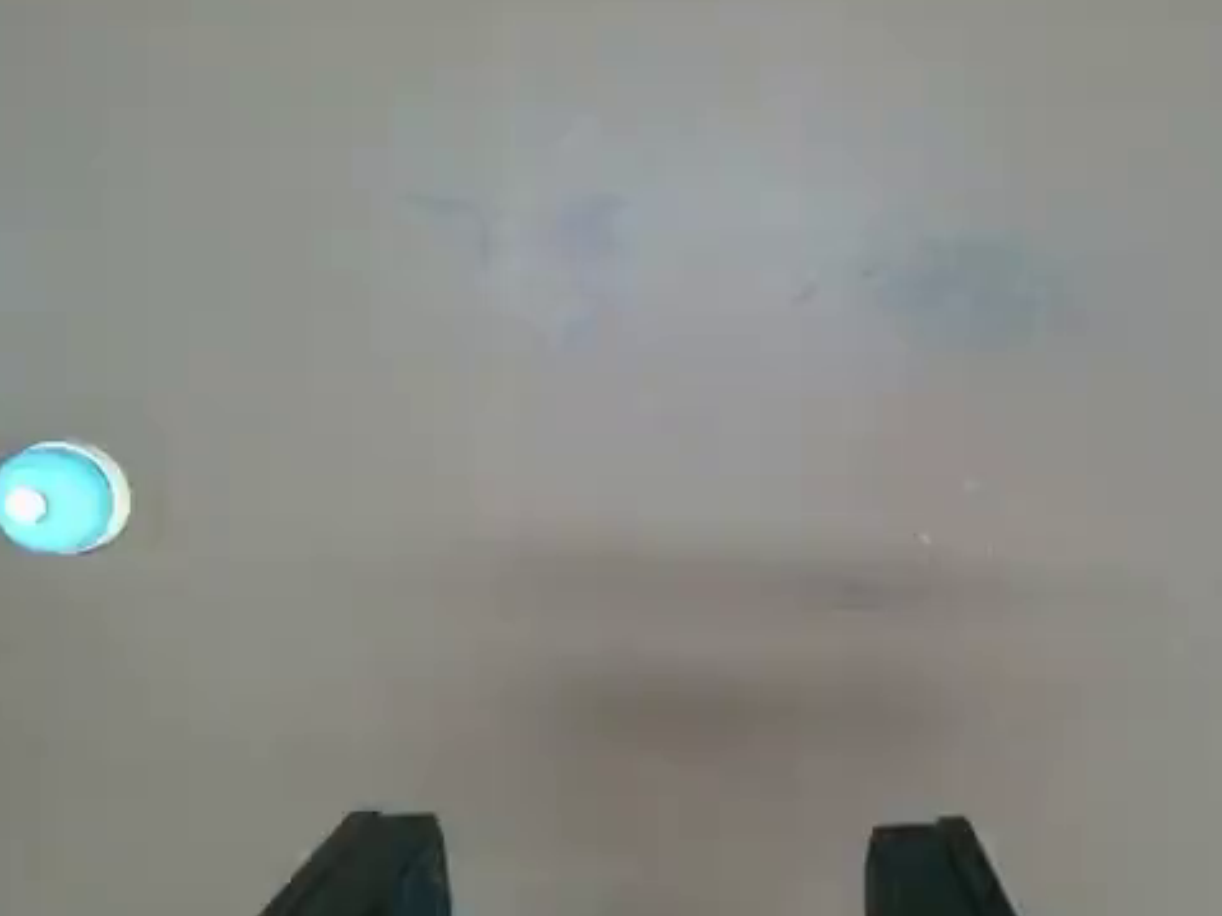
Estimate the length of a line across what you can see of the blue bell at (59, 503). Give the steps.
Actual size: about 6.0 cm
Edge pixels: (59, 442), (59, 552)
Apparent size = 552 - 442 = 110 px
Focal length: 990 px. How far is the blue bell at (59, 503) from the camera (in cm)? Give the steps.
Depth = focal length * actual size / apparent size = 990 * 6.0 / 110 = 54.0 cm
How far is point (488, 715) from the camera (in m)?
0.589
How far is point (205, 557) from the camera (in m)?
0.567
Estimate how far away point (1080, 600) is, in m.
0.591
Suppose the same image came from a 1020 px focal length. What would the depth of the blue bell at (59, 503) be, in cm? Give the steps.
Depth = focal length * actual size / apparent size = 1020 * 6.0 / 110 = 55.6 cm
